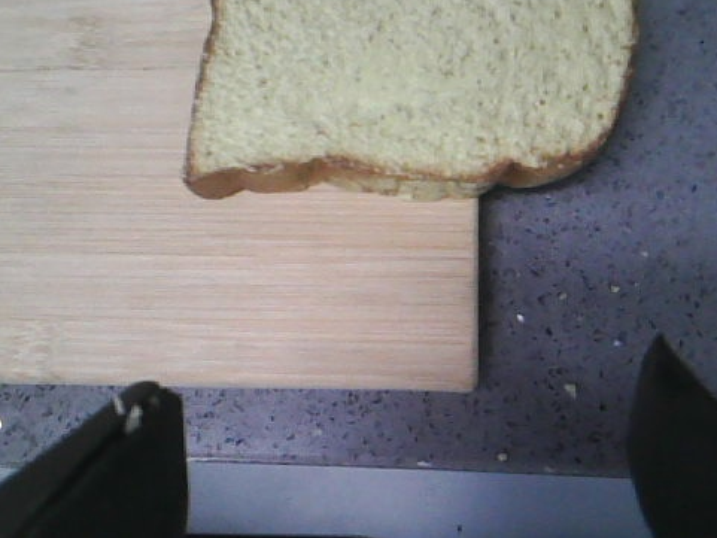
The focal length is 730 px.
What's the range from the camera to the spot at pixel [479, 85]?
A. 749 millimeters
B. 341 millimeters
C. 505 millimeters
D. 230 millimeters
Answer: D. 230 millimeters
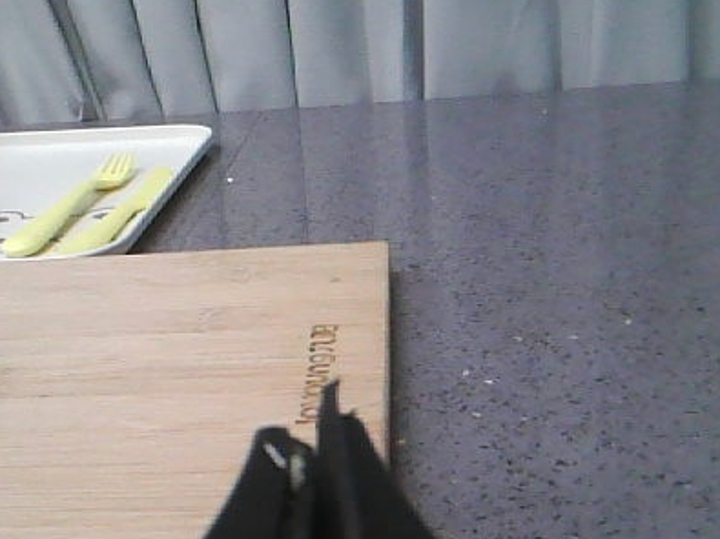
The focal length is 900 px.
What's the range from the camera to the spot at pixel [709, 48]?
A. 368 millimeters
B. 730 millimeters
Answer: B. 730 millimeters
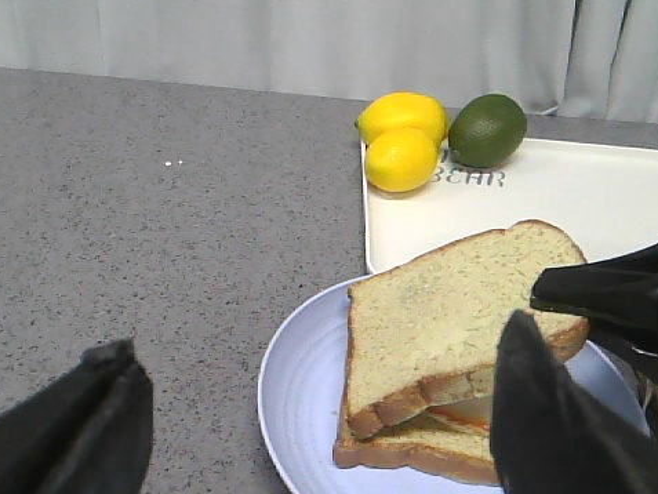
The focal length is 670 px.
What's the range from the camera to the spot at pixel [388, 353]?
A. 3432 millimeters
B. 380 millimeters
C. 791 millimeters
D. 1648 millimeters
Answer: B. 380 millimeters
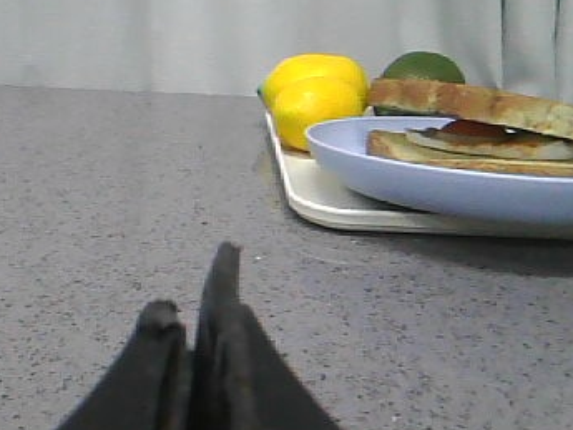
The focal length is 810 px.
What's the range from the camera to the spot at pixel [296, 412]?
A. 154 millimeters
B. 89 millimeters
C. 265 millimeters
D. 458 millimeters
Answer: B. 89 millimeters
